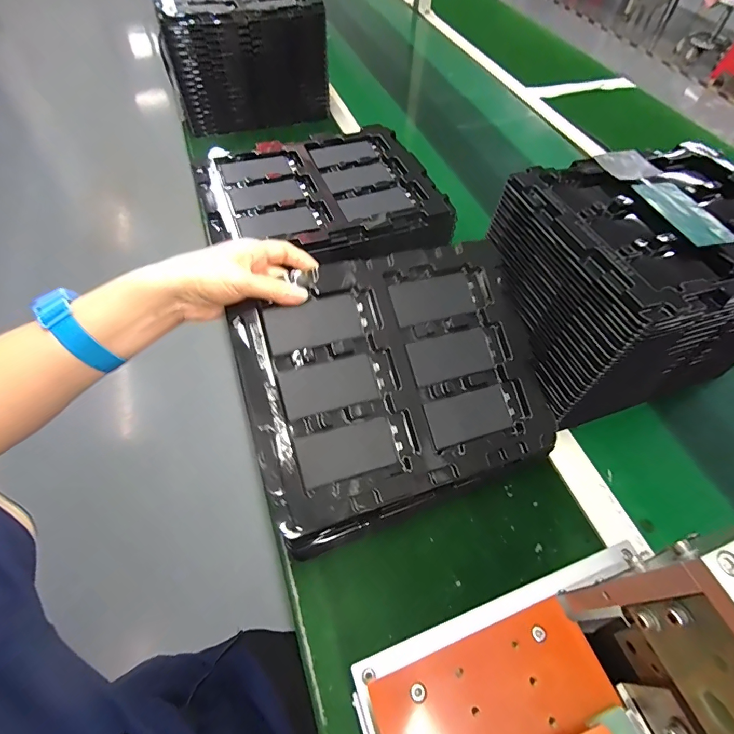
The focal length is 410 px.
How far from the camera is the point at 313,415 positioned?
35.3 cm

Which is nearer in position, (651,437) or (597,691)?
(597,691)

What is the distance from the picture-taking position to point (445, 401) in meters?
0.383

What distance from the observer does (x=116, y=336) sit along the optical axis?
13.00 inches

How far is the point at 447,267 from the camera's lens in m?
0.411

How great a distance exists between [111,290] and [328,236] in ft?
0.716

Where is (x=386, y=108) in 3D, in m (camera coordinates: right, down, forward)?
(0.059, -0.768, 1.222)

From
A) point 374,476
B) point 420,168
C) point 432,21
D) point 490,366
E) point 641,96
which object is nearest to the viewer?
point 374,476

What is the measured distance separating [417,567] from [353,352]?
209mm

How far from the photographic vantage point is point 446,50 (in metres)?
1.172

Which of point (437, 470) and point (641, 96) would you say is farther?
point (641, 96)

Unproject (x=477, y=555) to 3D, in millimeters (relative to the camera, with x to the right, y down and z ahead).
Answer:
(106, 181, 395)

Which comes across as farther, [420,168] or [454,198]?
[454,198]

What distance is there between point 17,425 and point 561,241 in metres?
0.498

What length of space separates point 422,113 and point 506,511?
51.04 inches

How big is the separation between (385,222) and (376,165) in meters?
0.122

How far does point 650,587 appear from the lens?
19.9 centimetres

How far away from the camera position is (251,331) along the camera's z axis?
1.163 feet

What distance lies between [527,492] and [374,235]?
12.71 inches

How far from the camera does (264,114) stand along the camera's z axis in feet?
2.651

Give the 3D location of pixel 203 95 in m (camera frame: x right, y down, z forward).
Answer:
(-0.301, -0.498, 0.756)

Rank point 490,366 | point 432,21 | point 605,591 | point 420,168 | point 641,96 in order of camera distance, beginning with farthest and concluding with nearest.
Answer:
point 432,21 > point 641,96 > point 420,168 > point 490,366 > point 605,591

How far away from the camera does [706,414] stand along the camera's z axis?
521 mm
